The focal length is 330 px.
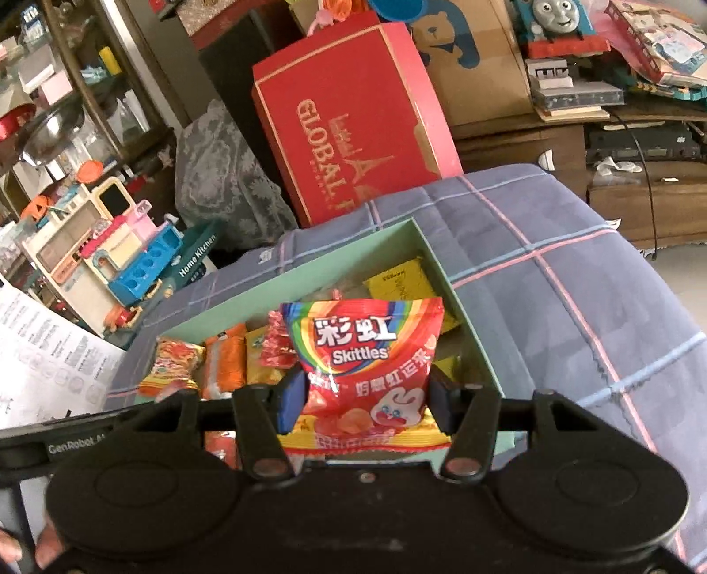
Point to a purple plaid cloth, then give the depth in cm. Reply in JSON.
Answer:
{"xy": [575, 273], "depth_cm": 26.7}

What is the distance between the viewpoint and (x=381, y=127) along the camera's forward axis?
20.77 inches

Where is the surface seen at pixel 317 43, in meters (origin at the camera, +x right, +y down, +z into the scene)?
(-0.088, -0.456, 0.471)

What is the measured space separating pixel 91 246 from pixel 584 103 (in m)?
1.25

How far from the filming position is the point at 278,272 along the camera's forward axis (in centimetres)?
48.1

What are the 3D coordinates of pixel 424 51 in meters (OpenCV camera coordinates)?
(0.110, -0.449, 0.489)

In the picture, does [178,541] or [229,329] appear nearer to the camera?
[178,541]

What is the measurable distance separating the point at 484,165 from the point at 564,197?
0.28 meters

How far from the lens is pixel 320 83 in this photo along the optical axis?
50.7 centimetres

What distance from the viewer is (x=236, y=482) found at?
4.9 cm

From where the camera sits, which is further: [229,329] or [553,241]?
[229,329]

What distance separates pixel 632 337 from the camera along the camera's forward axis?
0.659 ft

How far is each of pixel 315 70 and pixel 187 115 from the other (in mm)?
981

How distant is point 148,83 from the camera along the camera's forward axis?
3.114 feet

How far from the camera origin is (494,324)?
0.875ft

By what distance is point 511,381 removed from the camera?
22.4 centimetres

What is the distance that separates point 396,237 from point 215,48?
724 millimetres
